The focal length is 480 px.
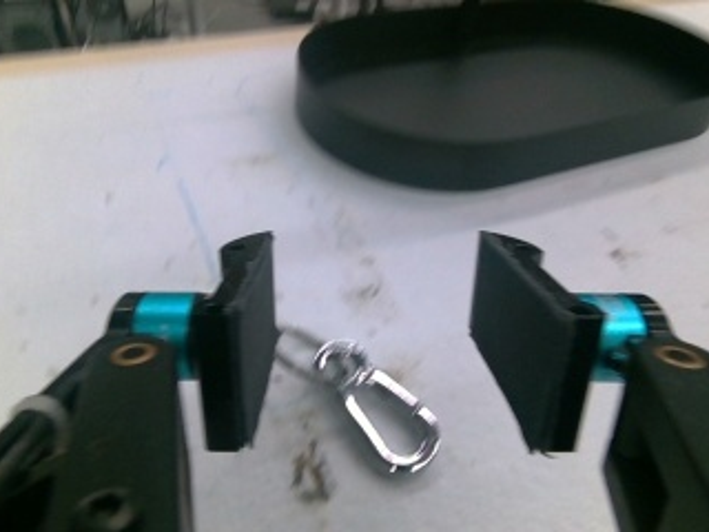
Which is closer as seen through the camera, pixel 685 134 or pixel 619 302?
pixel 619 302

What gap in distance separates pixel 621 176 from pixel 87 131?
289 mm

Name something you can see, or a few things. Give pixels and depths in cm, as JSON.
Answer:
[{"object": "tray", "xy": [515, 100], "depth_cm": 31.7}, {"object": "small silver snap clasp", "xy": [377, 406], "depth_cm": 15.9}]

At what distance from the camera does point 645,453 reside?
67mm

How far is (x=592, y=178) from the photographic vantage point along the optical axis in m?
0.263

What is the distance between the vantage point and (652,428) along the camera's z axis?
0.209 feet

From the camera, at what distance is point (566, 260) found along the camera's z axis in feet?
0.711

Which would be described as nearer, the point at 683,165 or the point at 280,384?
the point at 280,384

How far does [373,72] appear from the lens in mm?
323

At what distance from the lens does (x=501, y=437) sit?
156mm

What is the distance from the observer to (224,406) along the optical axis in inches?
3.15

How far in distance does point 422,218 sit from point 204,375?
0.535 ft

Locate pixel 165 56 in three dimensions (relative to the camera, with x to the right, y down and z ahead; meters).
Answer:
(-0.126, -0.140, 0.313)

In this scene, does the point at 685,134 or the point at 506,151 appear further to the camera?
the point at 685,134

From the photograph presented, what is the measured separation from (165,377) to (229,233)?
0.149m

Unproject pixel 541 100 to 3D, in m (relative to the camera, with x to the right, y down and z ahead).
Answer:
(0.123, -0.109, 0.321)

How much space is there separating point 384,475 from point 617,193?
19.7 centimetres

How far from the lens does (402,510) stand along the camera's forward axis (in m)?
0.138
